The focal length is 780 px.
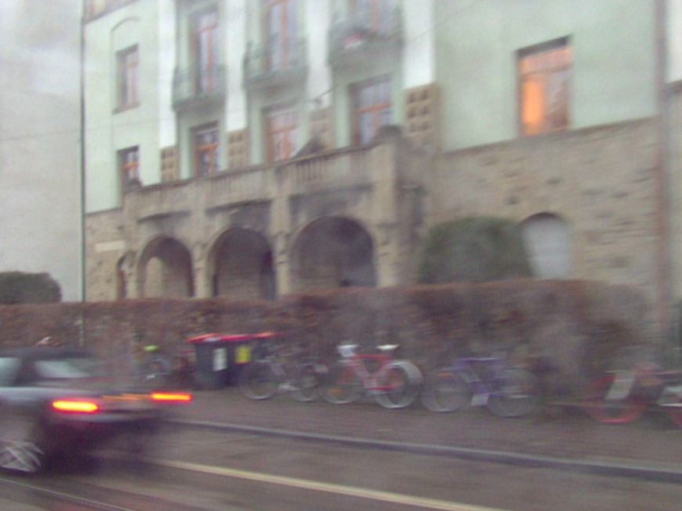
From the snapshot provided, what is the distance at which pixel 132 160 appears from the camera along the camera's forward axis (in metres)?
27.0

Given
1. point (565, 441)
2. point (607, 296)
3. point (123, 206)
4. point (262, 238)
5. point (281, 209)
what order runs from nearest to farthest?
1. point (565, 441)
2. point (607, 296)
3. point (281, 209)
4. point (262, 238)
5. point (123, 206)

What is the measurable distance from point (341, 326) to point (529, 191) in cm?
663

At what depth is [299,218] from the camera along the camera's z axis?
62.5 feet

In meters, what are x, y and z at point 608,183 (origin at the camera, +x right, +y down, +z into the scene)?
(5.47, -1.42, 16.61)

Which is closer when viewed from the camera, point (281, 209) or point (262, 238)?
point (281, 209)

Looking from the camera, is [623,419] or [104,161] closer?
[623,419]

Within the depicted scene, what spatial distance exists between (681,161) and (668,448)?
8.37 metres

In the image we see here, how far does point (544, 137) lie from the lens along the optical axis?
1749 cm

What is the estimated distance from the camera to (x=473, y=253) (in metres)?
12.9

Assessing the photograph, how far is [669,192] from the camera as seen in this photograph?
51.8 feet

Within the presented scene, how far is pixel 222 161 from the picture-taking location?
2319cm

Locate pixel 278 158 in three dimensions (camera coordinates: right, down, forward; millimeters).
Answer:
(-1915, -2837, 23684)

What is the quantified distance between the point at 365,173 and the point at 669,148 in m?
6.21

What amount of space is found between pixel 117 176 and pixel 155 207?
5.65m

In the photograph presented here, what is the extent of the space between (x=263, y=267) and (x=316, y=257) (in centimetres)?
210

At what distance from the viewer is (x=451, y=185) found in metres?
18.8

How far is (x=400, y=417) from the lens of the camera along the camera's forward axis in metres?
11.7

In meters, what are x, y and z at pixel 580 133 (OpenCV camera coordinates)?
(5.03, -2.47, 17.03)

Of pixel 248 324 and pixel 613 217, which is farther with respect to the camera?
pixel 248 324

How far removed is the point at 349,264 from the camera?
68.1 ft

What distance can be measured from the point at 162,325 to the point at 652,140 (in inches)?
416

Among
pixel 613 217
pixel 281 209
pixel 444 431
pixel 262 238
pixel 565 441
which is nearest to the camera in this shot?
pixel 565 441
